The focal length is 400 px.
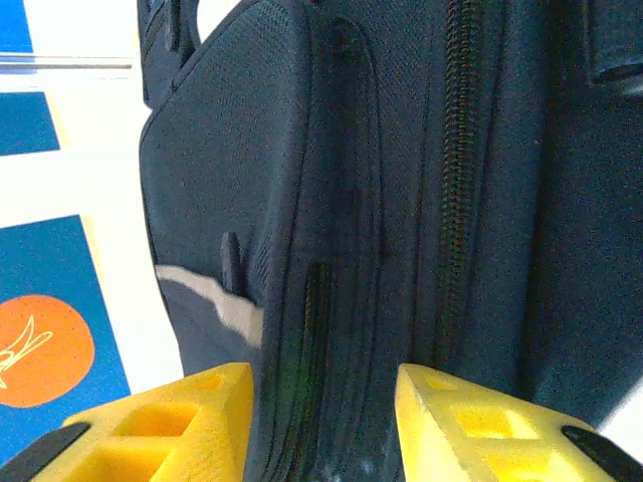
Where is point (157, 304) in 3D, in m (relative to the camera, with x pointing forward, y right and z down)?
(0.672, -0.277, 0.109)

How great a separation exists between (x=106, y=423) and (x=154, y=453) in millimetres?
12

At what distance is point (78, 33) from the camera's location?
58.5 centimetres

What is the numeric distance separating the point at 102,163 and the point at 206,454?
2.346 ft

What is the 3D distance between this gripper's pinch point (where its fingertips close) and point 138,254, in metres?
0.653

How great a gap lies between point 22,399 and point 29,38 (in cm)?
52.4

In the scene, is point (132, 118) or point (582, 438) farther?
point (132, 118)

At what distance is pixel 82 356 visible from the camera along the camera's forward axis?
1.990 feet

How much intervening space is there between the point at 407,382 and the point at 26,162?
72.4 cm

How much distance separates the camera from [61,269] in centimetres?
61.1

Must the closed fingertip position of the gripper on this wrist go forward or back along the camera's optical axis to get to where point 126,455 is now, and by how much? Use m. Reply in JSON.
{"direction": "back", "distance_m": 0.035}

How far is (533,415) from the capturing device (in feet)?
0.219

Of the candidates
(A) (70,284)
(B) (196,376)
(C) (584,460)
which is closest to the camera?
(C) (584,460)

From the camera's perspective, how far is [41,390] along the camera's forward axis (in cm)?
57.5

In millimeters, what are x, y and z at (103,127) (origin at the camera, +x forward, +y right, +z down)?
(673, -370, -196)

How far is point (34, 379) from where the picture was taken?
1.878ft

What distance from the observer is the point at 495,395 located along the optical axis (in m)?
0.074

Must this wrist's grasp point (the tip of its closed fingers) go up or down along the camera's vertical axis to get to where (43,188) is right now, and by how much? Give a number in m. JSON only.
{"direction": "up", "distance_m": 0.117}

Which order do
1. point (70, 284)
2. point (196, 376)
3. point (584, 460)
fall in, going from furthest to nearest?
point (70, 284) > point (196, 376) > point (584, 460)

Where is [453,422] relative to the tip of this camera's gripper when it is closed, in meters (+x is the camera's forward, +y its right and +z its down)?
(-0.029, 0.021, -0.003)

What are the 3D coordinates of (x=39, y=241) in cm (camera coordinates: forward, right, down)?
(60.2, -43.1, 0.1)

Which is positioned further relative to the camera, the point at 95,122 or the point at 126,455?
the point at 95,122

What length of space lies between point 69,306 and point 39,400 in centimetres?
13.7

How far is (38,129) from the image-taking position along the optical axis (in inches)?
24.54

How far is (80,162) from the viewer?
2.122 ft

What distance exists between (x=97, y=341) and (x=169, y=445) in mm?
663

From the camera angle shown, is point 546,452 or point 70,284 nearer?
point 546,452
